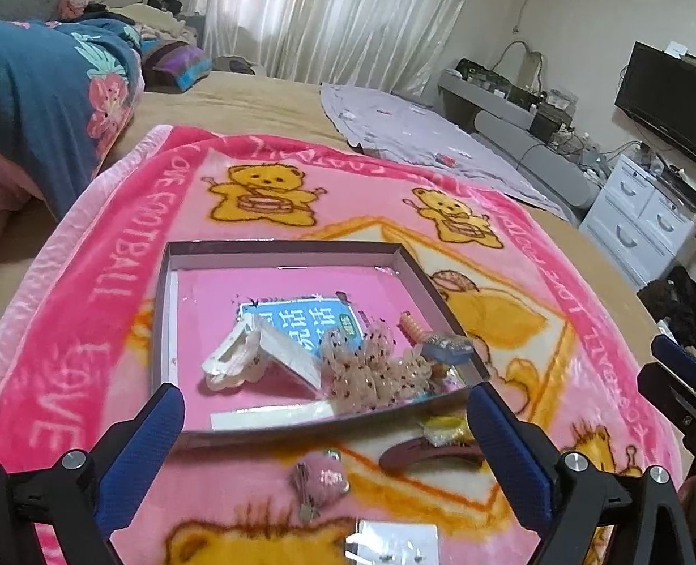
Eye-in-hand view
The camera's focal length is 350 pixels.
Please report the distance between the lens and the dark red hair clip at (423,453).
26.0 cm
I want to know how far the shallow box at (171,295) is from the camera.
34.1 cm
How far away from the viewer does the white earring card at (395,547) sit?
19.6 cm
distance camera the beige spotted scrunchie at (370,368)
31.1 cm
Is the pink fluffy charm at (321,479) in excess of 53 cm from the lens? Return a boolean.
false
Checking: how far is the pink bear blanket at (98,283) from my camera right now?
31.9 cm
